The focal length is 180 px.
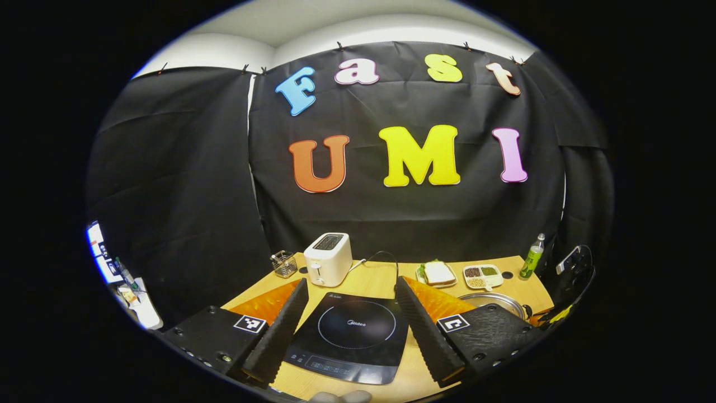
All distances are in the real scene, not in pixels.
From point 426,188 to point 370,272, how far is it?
46.5 cm

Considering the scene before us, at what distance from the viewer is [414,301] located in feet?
0.34

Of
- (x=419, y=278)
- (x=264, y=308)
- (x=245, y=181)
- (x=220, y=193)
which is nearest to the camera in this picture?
(x=264, y=308)

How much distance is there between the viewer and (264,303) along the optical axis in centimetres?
9.4

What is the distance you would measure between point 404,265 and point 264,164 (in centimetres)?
89.9

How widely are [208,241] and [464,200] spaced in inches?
47.56

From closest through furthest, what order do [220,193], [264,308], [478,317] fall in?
[478,317] < [264,308] < [220,193]

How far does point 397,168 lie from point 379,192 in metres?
0.14

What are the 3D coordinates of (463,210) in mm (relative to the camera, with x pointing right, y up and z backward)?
(472, -28, -698)

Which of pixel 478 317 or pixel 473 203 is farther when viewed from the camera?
pixel 473 203

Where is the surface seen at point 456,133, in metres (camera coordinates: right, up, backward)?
(0.433, 0.357, -0.641)

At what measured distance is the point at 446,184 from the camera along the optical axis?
704mm

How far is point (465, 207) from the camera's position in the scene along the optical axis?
69.2 centimetres

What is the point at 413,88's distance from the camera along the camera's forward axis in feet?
2.06

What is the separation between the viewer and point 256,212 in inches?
33.46

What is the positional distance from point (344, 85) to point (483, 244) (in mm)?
1109

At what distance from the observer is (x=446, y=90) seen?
0.59 meters

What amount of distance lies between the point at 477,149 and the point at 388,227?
22.85 inches

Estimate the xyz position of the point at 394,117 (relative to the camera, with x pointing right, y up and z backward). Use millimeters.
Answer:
(162, 436, -685)

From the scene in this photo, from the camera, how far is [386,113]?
687 mm

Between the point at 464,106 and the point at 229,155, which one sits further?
the point at 229,155

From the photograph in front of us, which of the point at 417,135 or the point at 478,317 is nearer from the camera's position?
the point at 478,317

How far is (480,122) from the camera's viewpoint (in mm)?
586
